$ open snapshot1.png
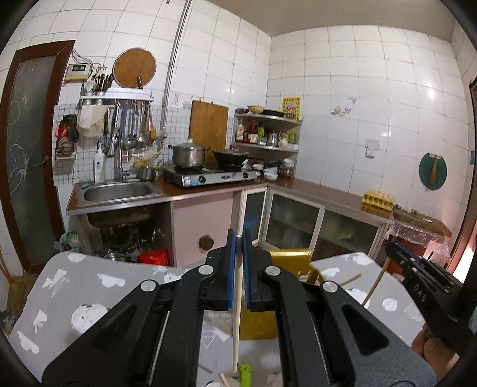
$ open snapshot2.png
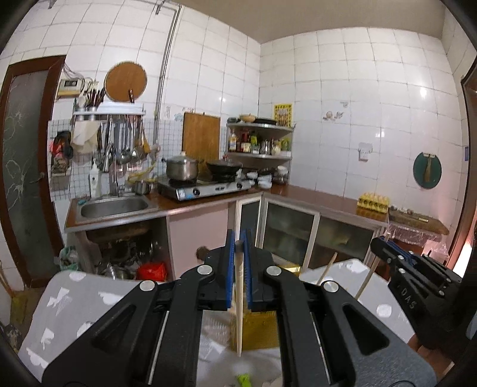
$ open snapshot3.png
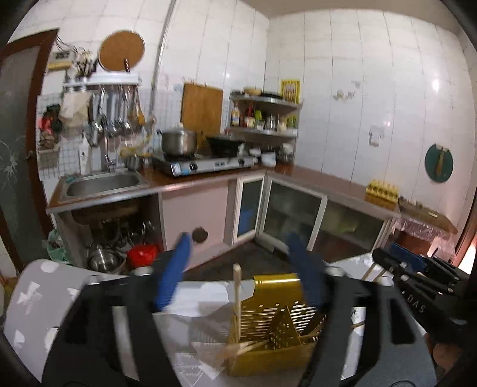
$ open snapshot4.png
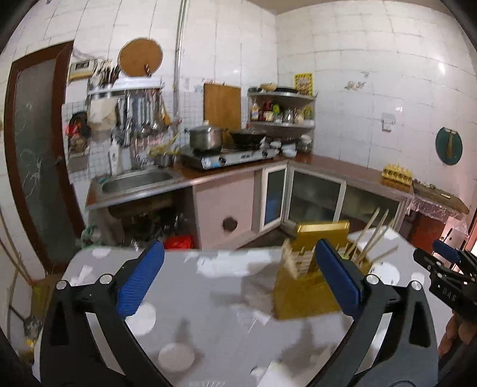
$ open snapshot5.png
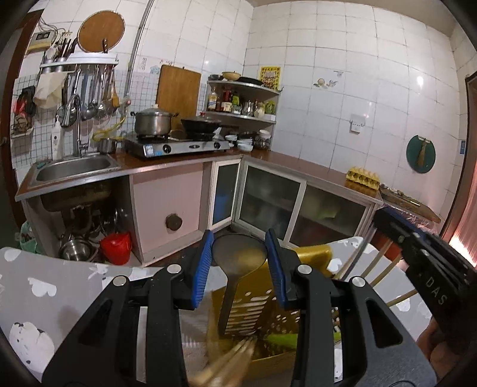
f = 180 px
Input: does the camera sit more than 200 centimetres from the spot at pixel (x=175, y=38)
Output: no
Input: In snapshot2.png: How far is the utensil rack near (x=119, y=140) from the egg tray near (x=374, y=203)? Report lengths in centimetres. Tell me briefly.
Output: They're about 207.1 centimetres apart.
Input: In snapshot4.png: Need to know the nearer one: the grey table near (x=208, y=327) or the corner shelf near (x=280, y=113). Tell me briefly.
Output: The grey table is in front.
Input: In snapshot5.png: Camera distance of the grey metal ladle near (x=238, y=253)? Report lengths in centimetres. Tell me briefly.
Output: Close to 11.3 centimetres.
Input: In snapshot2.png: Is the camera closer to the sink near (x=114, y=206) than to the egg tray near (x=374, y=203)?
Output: yes
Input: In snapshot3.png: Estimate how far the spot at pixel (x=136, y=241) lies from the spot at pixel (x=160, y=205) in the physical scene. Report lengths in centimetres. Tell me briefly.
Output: Close to 55.7 centimetres.
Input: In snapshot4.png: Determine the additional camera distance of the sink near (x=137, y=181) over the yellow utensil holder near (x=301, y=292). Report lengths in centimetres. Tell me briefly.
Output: The sink near (x=137, y=181) sits 75.7 centimetres further back.
